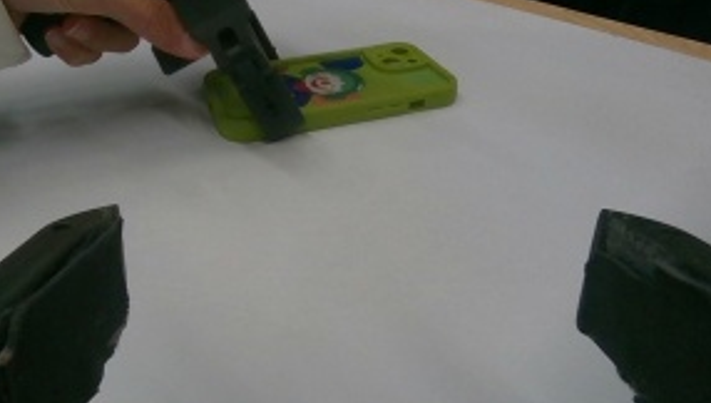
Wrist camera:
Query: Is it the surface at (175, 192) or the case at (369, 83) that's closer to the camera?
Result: surface at (175, 192)
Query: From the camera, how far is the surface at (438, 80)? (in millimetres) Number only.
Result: 345
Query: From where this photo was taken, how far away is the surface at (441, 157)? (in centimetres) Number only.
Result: 29.5
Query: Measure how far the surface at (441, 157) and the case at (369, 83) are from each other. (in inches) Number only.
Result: 3.0
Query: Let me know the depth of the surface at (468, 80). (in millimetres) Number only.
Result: 372
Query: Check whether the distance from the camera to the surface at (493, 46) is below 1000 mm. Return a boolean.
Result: True
